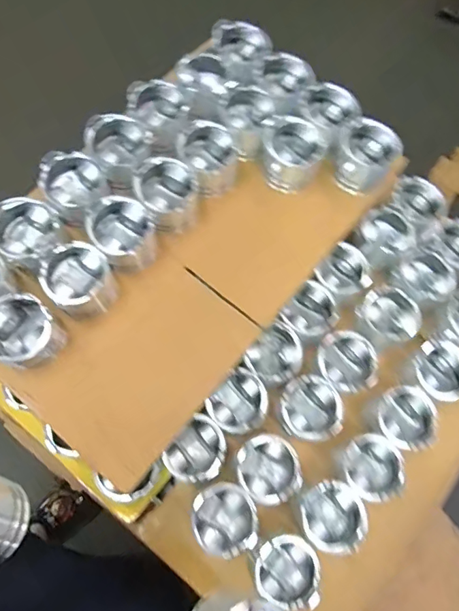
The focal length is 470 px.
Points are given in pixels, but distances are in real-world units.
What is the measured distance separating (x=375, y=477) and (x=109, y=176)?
2.033 feet

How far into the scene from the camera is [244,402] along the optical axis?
2.540 feet

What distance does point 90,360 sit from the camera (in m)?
0.747

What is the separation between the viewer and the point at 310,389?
0.747m

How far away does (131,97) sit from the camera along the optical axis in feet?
2.454

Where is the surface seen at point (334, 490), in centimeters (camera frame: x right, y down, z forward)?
(15.6, 27.4, 70.3)

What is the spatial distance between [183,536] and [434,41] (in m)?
1.998

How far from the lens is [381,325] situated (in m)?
0.793

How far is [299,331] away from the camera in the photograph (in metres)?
0.759

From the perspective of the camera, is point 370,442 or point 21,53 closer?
point 370,442

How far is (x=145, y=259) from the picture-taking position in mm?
733

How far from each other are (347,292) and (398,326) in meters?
0.099

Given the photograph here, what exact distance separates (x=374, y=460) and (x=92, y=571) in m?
0.479

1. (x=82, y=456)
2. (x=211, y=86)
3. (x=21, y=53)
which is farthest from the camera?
(x=21, y=53)

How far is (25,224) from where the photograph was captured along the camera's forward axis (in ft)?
2.364

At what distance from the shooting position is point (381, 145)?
2.533 ft

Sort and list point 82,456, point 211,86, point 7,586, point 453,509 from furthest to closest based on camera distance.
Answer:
point 453,509 > point 211,86 > point 82,456 > point 7,586

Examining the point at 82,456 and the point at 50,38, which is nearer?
the point at 82,456

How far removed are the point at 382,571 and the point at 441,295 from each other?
0.494m

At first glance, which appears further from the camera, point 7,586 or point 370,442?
point 370,442

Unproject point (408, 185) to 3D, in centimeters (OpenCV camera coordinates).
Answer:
(32.8, -22.0, 86.7)

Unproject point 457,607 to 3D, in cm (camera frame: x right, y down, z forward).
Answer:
(56.1, 74.2, 116.4)

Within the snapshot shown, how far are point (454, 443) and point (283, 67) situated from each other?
0.735 metres
